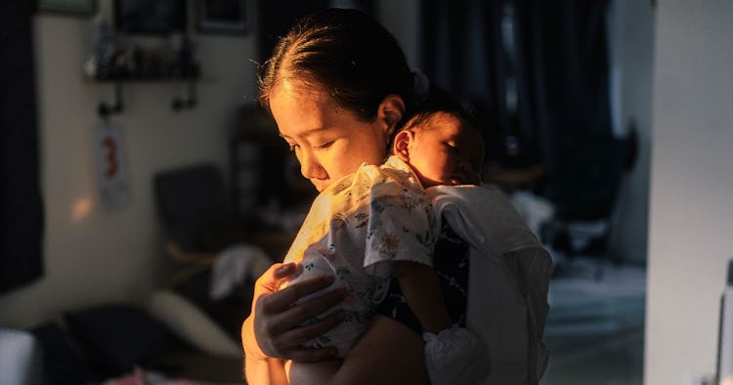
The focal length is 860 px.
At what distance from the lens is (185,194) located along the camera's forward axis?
4.86m

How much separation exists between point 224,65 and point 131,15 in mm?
993

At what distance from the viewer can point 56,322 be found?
12.5 feet

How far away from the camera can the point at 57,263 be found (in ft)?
13.1

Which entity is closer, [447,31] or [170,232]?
[170,232]

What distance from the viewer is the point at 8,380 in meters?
2.68

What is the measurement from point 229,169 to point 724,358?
12.9 ft

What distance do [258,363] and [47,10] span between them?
319cm

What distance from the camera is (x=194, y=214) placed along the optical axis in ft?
16.3

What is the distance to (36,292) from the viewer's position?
3.88 metres

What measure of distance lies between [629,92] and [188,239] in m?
3.89

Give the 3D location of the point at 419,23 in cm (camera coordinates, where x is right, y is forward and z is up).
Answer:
(45, 726, 142)

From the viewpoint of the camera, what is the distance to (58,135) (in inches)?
156

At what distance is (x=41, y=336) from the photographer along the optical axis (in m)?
3.62

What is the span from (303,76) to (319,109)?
0.14 ft

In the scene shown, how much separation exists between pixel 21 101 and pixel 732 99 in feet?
8.97

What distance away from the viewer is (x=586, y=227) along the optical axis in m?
6.57

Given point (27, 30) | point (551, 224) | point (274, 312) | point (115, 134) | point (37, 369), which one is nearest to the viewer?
point (274, 312)

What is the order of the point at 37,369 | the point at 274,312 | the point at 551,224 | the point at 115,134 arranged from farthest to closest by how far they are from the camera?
the point at 551,224, the point at 115,134, the point at 37,369, the point at 274,312

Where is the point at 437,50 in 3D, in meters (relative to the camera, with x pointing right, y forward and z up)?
(0.59, 7.25, 1.19)

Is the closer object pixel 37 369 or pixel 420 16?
pixel 37 369

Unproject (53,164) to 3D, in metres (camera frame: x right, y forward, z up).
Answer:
(-1.43, 3.94, 0.13)

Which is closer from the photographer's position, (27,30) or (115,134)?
(27,30)
